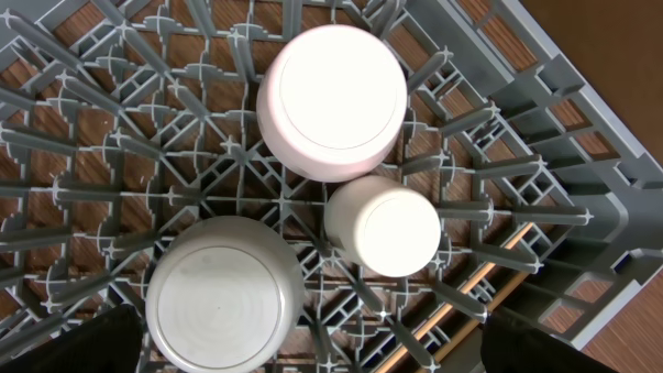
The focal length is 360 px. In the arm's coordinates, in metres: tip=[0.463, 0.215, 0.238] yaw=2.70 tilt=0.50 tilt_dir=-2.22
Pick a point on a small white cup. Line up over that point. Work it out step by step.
Small white cup: at (382, 219)
Where the gripper would land: (286, 251)
Offset right in the image ≈ 0.056 m
Offset up in the image ≈ 0.026 m
Image right, in the arm's axes = (cos(yaw), sin(yaw)) = (cos(2.70), sin(2.70)) = (-0.904, 0.427)
Image up, in the arm's axes = (-sin(yaw), cos(yaw)) = (-0.427, -0.904)
Move = offset right × image right + offset up × image up = 0.056 × (-0.904, 0.427) + 0.026 × (-0.427, -0.904) = (-0.062, 0.000) m
New position = tip + move = (0.463, 0.215) + (-0.062, 0.000) = (0.401, 0.215) m
Length of the move = √((-0.062)² + 0.000²) = 0.062 m
Already lined up (within 0.02 m)? 0.062 ≥ 0.02, so no
